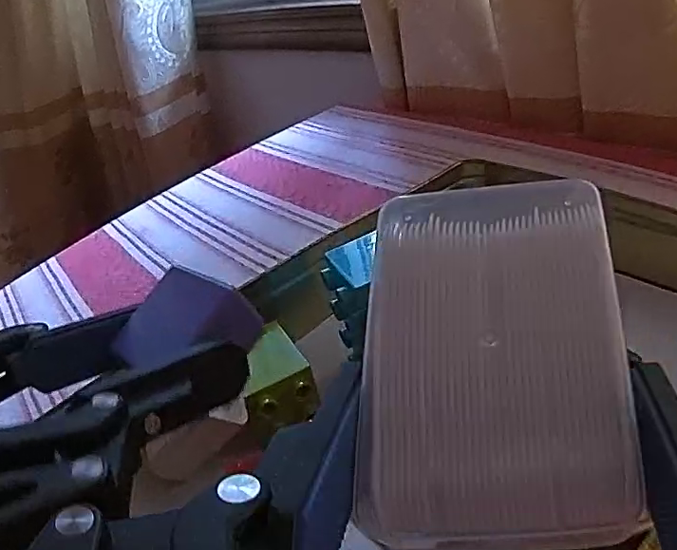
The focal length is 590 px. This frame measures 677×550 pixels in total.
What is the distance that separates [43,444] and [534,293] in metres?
0.109

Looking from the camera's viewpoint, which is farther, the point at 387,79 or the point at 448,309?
the point at 387,79

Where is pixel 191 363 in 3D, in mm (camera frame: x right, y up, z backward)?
(-40, -23, -152)

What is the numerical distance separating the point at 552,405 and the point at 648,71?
35.6 centimetres

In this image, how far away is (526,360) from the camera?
0.338 ft

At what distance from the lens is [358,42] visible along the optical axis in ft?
2.080

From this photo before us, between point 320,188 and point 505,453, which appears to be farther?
point 320,188

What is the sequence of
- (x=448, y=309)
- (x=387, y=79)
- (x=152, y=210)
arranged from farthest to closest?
1. (x=387, y=79)
2. (x=152, y=210)
3. (x=448, y=309)

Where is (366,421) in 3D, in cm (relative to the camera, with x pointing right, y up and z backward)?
(0.5, -2.8, -10.8)

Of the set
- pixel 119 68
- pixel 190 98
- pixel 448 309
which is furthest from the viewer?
pixel 190 98

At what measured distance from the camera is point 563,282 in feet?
0.355

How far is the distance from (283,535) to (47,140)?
1.121 meters

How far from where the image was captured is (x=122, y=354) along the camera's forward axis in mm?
173

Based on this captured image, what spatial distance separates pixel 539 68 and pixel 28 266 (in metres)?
1.000

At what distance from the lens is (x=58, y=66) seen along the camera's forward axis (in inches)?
38.61

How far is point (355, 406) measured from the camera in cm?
10.8

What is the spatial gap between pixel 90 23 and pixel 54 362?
0.914 m

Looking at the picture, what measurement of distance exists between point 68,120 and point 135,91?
29.7cm

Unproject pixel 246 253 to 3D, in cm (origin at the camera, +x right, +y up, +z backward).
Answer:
(-6.3, 1.4, -39.3)

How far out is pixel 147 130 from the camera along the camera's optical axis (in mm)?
857

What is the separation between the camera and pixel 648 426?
8.8 cm

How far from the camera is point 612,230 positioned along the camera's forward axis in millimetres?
269
